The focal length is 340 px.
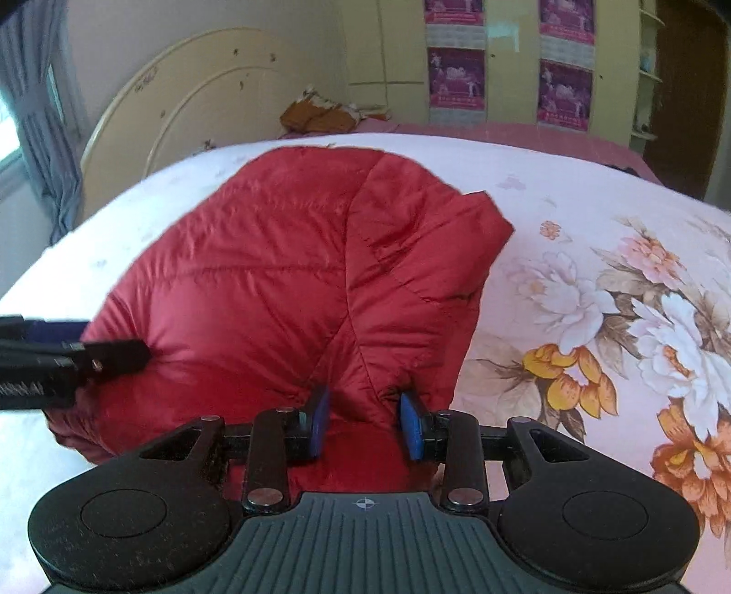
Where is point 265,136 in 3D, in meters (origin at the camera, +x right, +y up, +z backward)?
(-0.457, 0.807, -1.339)

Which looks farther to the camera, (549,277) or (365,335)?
(549,277)

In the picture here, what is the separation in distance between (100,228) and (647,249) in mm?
735

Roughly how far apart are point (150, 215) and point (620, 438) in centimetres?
55.8

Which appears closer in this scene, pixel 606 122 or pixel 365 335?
pixel 365 335

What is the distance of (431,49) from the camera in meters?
1.686

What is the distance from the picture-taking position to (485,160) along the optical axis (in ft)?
1.395

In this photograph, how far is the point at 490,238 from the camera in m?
0.171

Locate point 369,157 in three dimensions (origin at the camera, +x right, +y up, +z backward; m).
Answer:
(0.002, 0.119, -0.237)

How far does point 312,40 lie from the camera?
1.455 metres

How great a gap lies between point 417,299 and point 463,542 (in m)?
0.115

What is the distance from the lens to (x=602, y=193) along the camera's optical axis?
0.353 metres

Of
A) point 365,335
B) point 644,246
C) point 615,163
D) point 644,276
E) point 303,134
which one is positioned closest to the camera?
point 365,335

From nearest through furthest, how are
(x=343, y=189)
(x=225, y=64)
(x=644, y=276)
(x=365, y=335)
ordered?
(x=365, y=335), (x=343, y=189), (x=644, y=276), (x=225, y=64)

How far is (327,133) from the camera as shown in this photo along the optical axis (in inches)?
57.97

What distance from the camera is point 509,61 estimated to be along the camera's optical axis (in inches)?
62.02

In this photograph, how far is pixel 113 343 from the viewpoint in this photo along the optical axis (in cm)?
12.6

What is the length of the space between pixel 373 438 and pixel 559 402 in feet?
0.371

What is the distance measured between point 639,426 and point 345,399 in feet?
0.558

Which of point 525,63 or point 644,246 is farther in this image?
point 525,63

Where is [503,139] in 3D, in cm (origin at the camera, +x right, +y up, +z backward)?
(62.5, 80.2, -131.6)

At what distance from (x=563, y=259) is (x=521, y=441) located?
242 mm

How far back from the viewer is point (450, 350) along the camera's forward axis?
14.6cm
